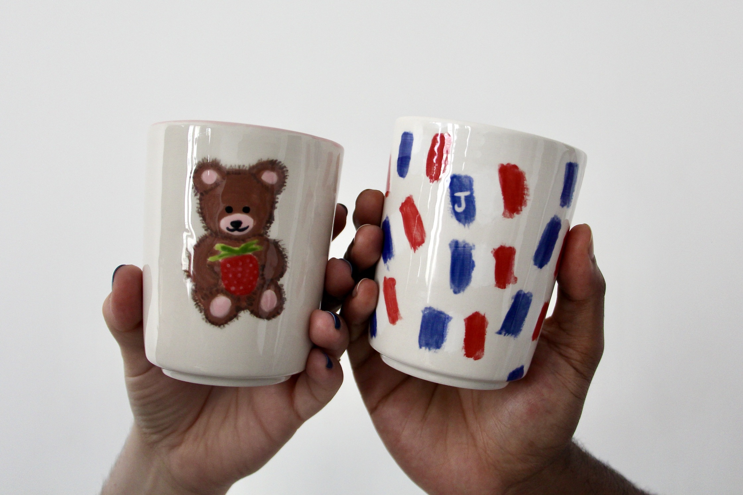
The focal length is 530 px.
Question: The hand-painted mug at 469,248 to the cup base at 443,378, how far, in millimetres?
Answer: 57 millimetres

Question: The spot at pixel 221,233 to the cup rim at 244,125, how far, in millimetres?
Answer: 43 millimetres

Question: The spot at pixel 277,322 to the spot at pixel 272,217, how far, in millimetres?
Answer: 44 millimetres

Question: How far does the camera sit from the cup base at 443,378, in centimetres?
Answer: About 22.6 centimetres from the camera.

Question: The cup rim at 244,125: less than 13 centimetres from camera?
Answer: nope

